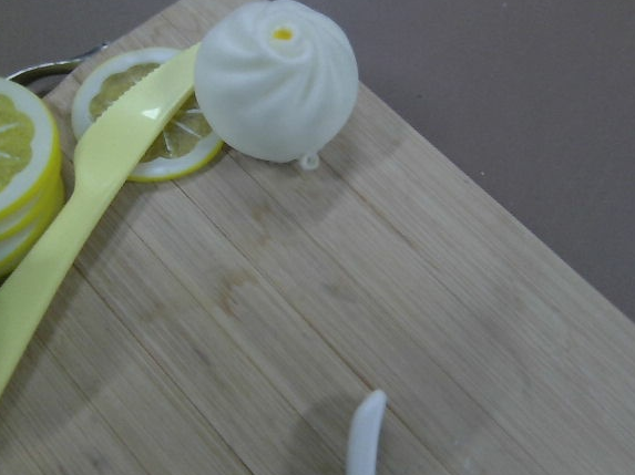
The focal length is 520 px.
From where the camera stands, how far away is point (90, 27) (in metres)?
0.221

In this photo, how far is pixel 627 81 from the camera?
232 millimetres

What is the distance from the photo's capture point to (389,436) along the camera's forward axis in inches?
6.41

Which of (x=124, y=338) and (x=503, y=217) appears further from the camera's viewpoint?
(x=503, y=217)

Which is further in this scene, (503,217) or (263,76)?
(503,217)

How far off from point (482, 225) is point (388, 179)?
3.9 centimetres

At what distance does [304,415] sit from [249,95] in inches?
4.08

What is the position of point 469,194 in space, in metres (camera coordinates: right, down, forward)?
(0.058, -0.017, 0.196)

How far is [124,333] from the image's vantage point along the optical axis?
6.66 inches

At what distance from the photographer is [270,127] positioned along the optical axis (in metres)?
0.173

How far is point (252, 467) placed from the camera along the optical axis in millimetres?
157

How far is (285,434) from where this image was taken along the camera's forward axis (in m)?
0.161

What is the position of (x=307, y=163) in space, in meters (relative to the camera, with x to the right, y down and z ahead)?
(-0.004, -0.028, 0.194)

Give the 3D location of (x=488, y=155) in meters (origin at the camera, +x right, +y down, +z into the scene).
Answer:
(0.071, -0.034, 0.214)

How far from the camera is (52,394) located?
0.163m

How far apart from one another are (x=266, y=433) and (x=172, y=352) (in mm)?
40

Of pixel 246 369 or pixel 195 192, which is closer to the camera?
pixel 246 369

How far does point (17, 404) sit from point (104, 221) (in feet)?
0.211

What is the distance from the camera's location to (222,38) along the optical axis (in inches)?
6.37

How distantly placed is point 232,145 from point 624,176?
16.3cm

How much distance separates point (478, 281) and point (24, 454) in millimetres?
156
